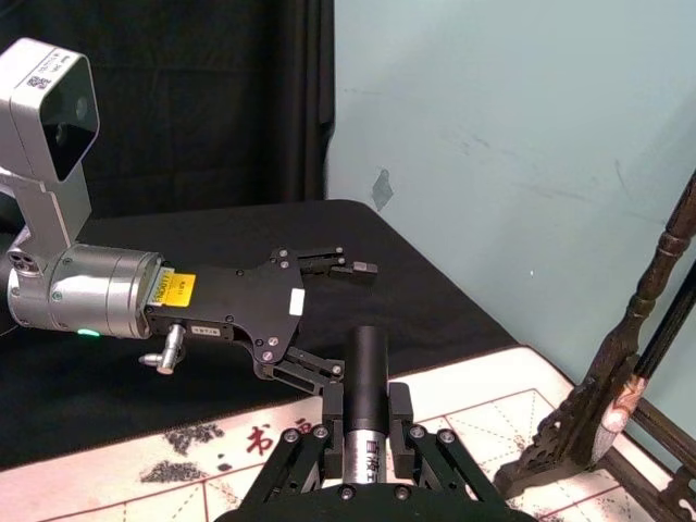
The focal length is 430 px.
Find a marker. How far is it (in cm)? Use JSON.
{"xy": [367, 380], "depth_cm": 16.2}
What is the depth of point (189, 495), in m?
0.290
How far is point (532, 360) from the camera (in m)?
0.424
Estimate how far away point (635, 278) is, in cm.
34.2
